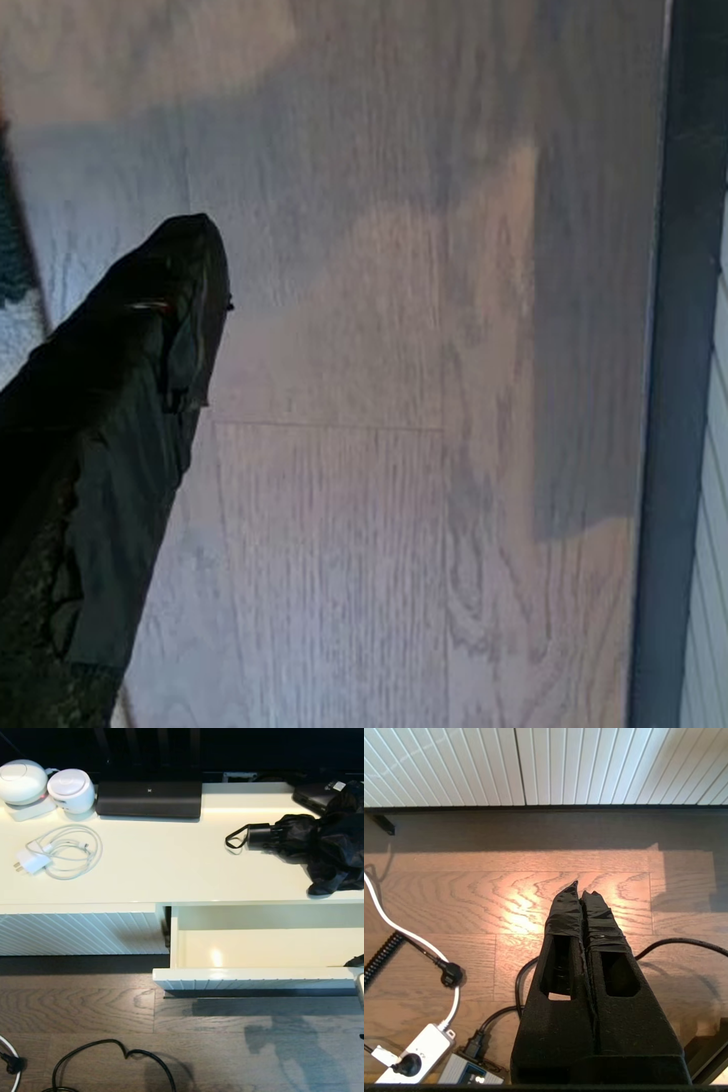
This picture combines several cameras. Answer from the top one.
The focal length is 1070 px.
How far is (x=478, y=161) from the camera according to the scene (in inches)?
20.77

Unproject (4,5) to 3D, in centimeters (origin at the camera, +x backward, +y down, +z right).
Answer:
(-54.0, -17.3, -17.0)

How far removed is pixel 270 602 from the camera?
26.36 inches

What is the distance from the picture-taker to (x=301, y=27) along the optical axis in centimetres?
51.6

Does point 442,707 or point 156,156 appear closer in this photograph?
point 156,156

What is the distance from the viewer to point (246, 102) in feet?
1.762

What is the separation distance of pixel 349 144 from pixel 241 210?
6.8cm

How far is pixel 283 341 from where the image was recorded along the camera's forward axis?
591 millimetres

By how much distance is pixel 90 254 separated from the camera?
0.590 metres

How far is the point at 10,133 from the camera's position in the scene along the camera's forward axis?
1.863 feet

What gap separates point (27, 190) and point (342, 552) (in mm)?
264

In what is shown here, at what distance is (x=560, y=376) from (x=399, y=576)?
16.4 centimetres

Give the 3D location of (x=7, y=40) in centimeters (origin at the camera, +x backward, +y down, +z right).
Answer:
(-54.7, -15.8, -17.0)

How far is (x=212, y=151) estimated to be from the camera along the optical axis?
55.2 centimetres

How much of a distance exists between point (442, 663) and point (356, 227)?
0.284 metres

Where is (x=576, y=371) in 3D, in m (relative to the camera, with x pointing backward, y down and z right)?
(-0.567, 0.004, 0.115)

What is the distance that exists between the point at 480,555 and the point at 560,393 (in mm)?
117

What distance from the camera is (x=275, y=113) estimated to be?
21.13 inches

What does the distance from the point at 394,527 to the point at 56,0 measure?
329mm
